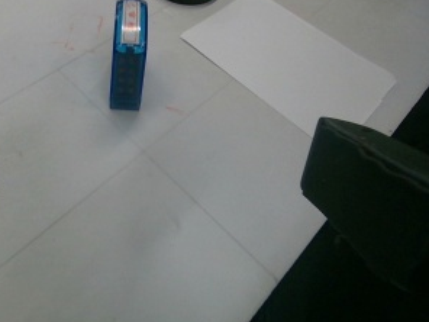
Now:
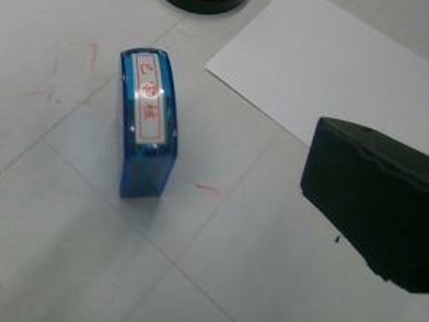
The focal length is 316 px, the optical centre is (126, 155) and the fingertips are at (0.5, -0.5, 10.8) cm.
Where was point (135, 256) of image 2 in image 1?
[116, 144]
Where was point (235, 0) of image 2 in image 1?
out of view
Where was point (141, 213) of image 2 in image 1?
[124, 120]
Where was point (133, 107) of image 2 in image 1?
[120, 31]
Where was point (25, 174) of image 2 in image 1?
[44, 90]
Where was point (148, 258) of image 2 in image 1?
[125, 147]
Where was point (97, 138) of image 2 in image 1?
[97, 73]
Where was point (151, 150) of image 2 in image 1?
[129, 48]
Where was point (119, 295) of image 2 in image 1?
[102, 167]
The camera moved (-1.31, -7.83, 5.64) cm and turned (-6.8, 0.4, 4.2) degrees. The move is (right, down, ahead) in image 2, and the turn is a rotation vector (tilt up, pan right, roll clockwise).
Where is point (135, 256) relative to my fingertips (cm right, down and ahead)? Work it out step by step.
Same point in image 1: (116, 144)
Lens distortion: small
With the camera's turn undone = (116, 144) rotated by (6.8, -0.4, -4.2) degrees = (111, 107)
Disparity in y = 107 - 256 = -149 px
Pixels from centre = 107 - 155 = -48 px
Depth = (focal length · move down - pixels from centre · move ahead) / disparity = (316 · (-7.83) - (-48) · 5.64) / (-149) = (-2474.28 - (-270.72)) / (-149) = -2203.56 / (-149) = 14.8 cm
Right of the camera = (x - centre x) · depth / focal length = (135 - 126) · 14.8 / 316 = 0.4 cm
Down from the camera = (y - centre y) · depth / focal length = (256 - 155) · 14.8 / 316 = 4.7 cm
Offset = (right, down, depth) - fingertips = (0.4, 4.7, 14.8) - (0.5, -0.5, 10.8) = (-0.1, 5.2, 4.0) cm
Between the fingers? no
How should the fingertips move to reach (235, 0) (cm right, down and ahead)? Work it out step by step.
Same point in image 1: out of view, so can't triangulate
Depth ≈ 20.3 cm
Right of the camera = (x - centre x) · depth / focal length = (235 - 126) · 20.3 / 316 = 7.0 cm
Down from the camera = (y - centre y) · depth / focal length = (0 - 155) · 20.3 / 316 = -10.0 cm
Offset = (right, down, depth) - fingertips = (7.0, -10.0, 20.3) - (0.5, -0.5, 10.8) = (6.5, -9.5, 9.5) cm
Between the fingers? no
